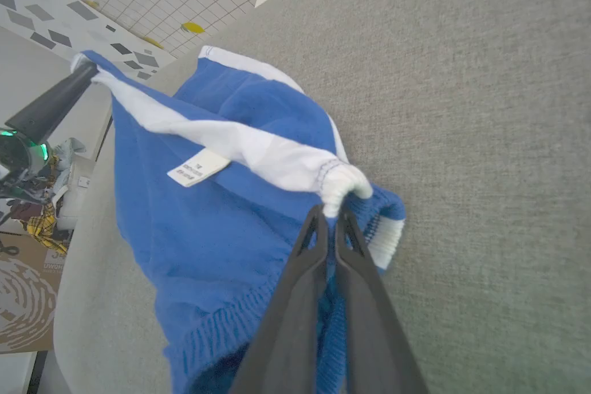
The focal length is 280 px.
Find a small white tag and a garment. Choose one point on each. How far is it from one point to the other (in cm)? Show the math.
Small white tag: at (206, 162), depth ~ 15.9 cm
Garment: at (211, 232), depth ~ 14.9 cm
Gap across the image ~ 3.8 cm
Depth gap = 15.9 - 14.9 = 1.0 cm
Straight-line distance = sqrt(gap across the image**2 + depth gap**2) = sqrt(3.8**2 + 1.0**2) = 3.9 cm
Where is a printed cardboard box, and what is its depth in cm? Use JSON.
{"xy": [10, 321], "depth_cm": 121.6}
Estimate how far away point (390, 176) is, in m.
0.132
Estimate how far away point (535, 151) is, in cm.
10.1
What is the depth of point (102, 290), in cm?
30.7
